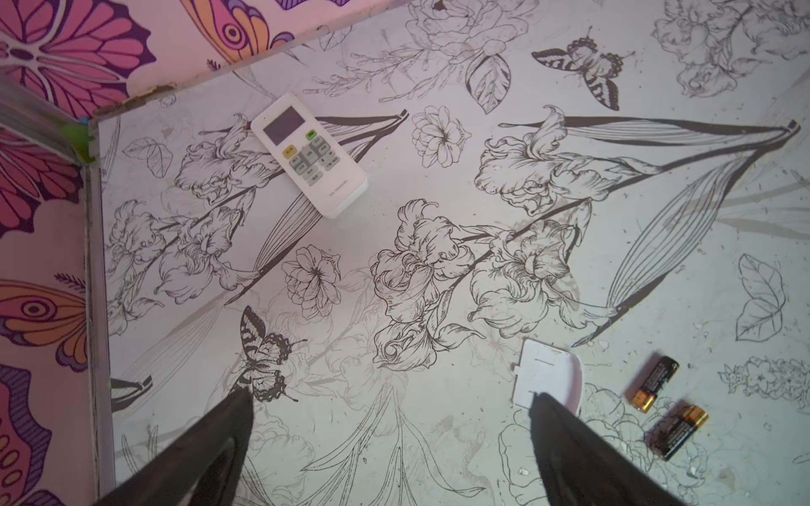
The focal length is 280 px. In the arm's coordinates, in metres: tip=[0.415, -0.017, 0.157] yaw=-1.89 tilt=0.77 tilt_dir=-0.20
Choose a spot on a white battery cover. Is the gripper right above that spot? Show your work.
White battery cover: pixel (547, 372)
Spot straight below the gripper: (405, 368)
Error right in the picture ~ 0.110 m
Error up in the picture ~ -0.002 m
Picture right, in the arm's axes = (cos(yaw), sin(yaw)) = (cos(-1.89), sin(-1.89)) = (-0.314, -0.949)
Picture up, in the arm's axes = (-sin(yaw), cos(yaw)) = (0.949, -0.314)
Move = error right * picture right + error up * picture up = 0.110 * (-0.314, -0.949) + (-0.002) * (0.949, -0.314) = (-0.036, -0.104) m
Target = tip + move = (0.415, -0.017) + (-0.036, -0.104) = (0.379, -0.121) m
Distance to move = sqrt((-0.036)**2 + (-0.104)**2) = 0.110 m
Lined up (within 0.02 m)? 0.110 >= 0.02, so no
